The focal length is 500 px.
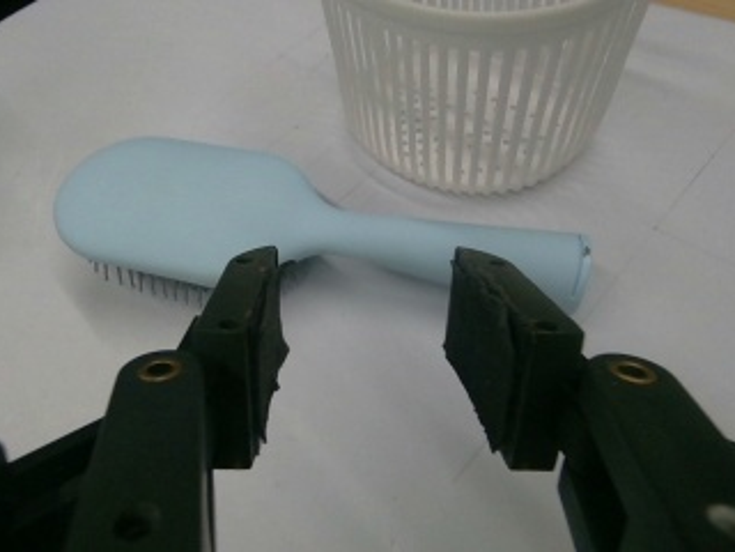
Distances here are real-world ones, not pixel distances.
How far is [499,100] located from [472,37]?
0.03 metres

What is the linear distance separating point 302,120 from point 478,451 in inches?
7.77

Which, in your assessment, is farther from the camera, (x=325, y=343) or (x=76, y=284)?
(x=76, y=284)

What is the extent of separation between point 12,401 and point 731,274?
29.7 centimetres

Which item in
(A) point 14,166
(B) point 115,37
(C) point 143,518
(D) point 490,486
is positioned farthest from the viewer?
(B) point 115,37

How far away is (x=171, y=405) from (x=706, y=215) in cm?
23.0

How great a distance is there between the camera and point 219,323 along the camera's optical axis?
0.255ft

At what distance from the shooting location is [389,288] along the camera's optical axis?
0.21 metres

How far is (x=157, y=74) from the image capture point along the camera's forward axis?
326 millimetres

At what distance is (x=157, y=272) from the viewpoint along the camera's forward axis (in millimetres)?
197

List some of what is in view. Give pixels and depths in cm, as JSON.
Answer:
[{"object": "handle", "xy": [437, 244], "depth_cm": 18.9}]

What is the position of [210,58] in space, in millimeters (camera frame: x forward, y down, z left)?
(328, -147, 107)

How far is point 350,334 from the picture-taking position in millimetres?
204

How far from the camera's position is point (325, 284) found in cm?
21.9

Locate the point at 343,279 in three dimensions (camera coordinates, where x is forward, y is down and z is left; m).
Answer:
(0.219, 0.002, 0.011)

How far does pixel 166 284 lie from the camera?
229 millimetres

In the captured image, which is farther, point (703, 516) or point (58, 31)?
point (58, 31)

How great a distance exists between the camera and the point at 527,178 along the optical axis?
0.741ft
